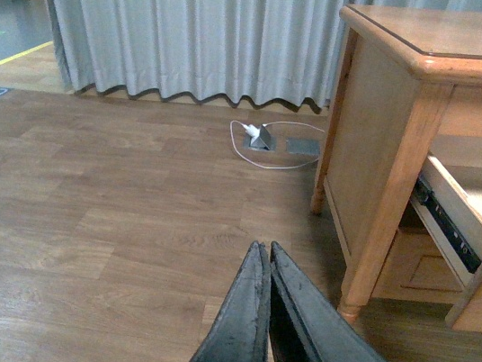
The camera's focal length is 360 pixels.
- Where is the drawer at (470, 203) left-right relative to the gripper fingers, and how far? Tell me briefly.
- Roughly 25.0 centimeters to the right.
- How far must the jaws travel forward to reach the level of the drawer at (470, 203)? Tell me briefly.
- About 23.7 centimeters along the axis.
